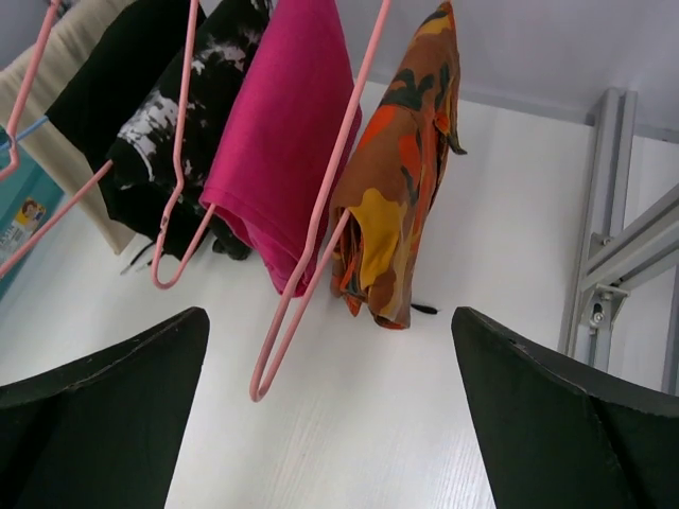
Prompt: Quick one: depth of the spot at (624, 233)? Answer in a sentence.
Response: The depth is 0.417 meters.

Prompt: What's the z-distance of the spot at (326, 459) from the camera? Tell me briefly.
Response: Somewhere near 0.499 meters.

Prompt: The spot at (248, 53) — depth? Tell me briefly.
Response: Approximately 0.427 meters.

